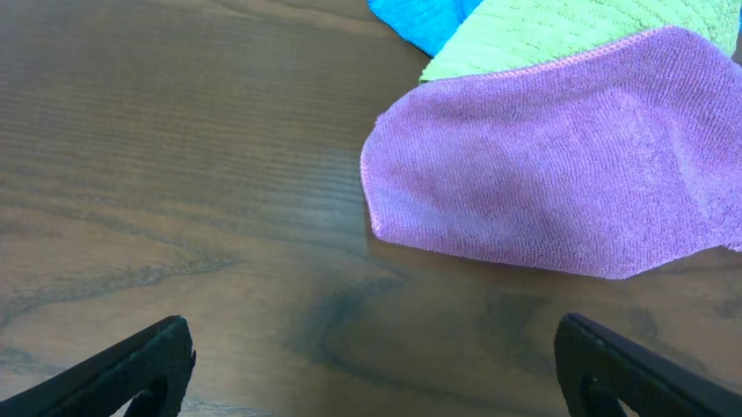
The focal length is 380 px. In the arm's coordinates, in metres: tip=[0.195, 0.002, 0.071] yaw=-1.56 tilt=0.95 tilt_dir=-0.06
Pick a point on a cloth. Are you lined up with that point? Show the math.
Cloth: at (554, 166)
Where the gripper would land if lowered vertically: (347, 377)
Gap right in the image: about 0.102 m
Gap up in the image: about 0.099 m
Image right, in the arm's axes = (cos(yaw), sin(yaw)) = (cos(-1.56), sin(-1.56)) = (0.011, -1.000)
Image up, in the arm's axes = (-sin(yaw), cos(yaw)) = (1.000, 0.011)
Move = gap right * image right + gap up * image up = 0.102 * (0.011, -1.000) + 0.099 * (1.000, 0.011) = (0.100, -0.101) m
Goal = tip + move = (0.195, 0.002) + (0.100, -0.101) = (0.295, -0.099) m
Length of the move = sqrt(0.100^2 + (-0.101)^2) = 0.142 m
Lined up (within 0.02 m)? 0.142 >= 0.02, so no
